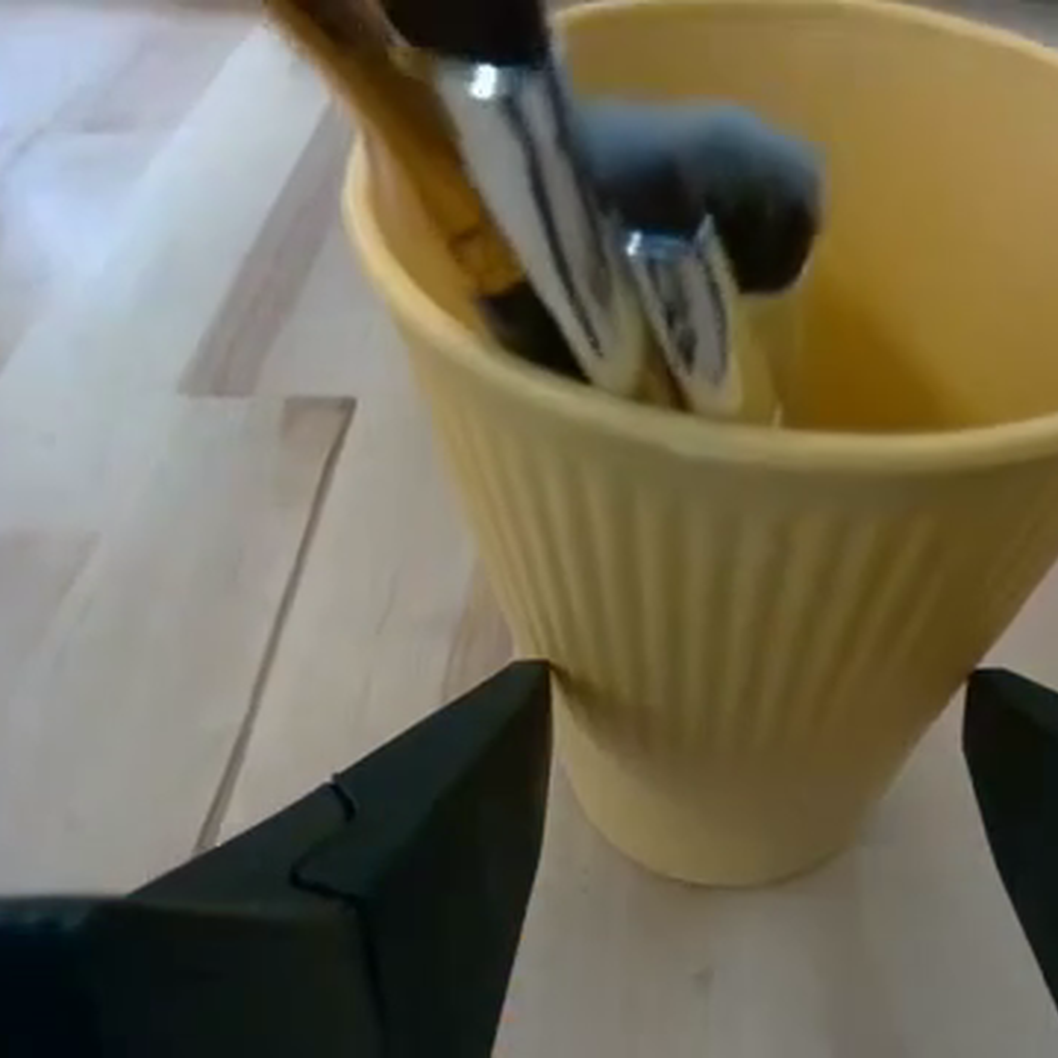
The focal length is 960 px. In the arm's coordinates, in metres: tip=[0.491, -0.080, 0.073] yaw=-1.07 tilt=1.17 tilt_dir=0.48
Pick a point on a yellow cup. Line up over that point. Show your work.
Yellow cup: at (800, 442)
Going straight down, the gripper lands at: (745, 802)
Error right in the image: about -0.004 m
Error up in the image: about -0.015 m (measured parallel to the ground, though from here the point appears above the landing spot)
Image right, in the arm's axes = (cos(yaw), sin(yaw)) = (cos(-1.07), sin(-1.07)) = (0.480, -0.877)
Image up, in the arm's axes = (-sin(yaw), cos(yaw)) = (0.877, 0.480)
Move = error right * image right + error up * image up = -0.004 * (0.480, -0.877) + (-0.015) * (0.877, 0.480) = (-0.015, -0.004) m
New position = tip + move = (0.491, -0.080) + (-0.015, -0.004) = (0.476, -0.084) m
Distance to move = sqrt((-0.015)^2 + (-0.004)^2) = 0.016 m
Lined up before moving (within 0.02 m)? 0.016 < 0.02, so yes
